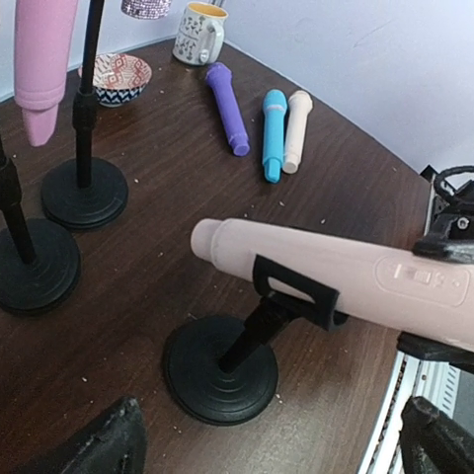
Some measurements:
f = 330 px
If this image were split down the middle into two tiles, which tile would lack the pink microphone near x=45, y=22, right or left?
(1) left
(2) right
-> 2
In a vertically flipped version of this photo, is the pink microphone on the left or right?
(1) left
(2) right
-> 1
